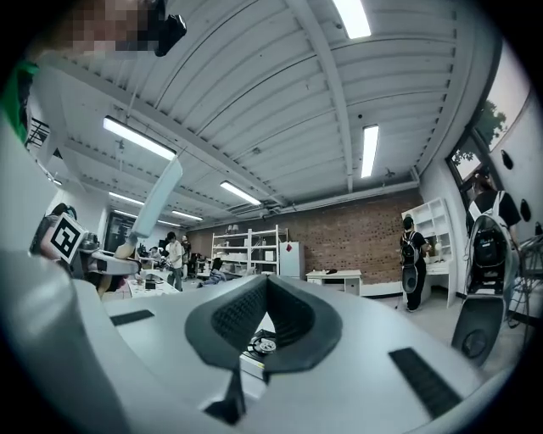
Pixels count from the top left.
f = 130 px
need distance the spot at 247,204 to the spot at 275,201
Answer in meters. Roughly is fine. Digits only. 0.92
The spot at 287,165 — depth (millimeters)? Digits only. 2478
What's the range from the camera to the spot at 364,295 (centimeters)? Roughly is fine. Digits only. 238
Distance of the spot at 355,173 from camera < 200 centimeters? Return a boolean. False
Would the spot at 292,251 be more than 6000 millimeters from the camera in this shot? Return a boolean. False
